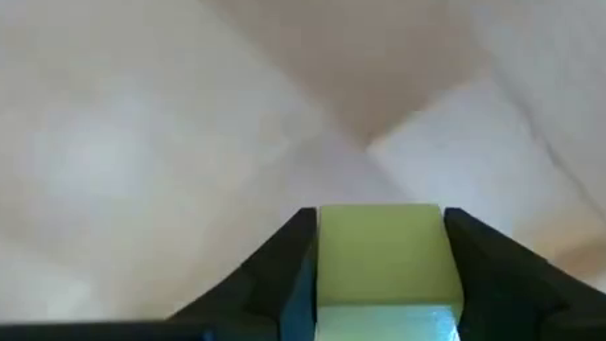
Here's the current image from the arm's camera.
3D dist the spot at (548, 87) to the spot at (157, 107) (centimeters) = 12.0
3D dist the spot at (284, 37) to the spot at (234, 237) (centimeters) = 9.0
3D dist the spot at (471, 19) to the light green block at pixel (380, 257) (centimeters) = 6.8
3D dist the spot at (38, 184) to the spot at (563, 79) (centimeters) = 18.3
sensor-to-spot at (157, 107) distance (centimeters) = 13.9
